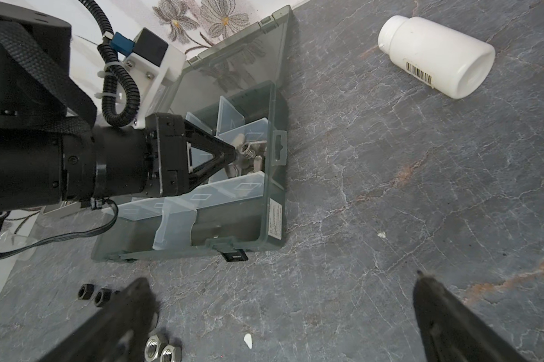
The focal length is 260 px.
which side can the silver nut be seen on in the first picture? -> left
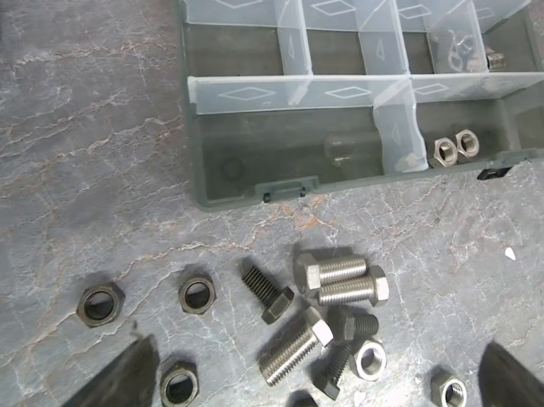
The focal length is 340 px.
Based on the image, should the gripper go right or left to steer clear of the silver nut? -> left
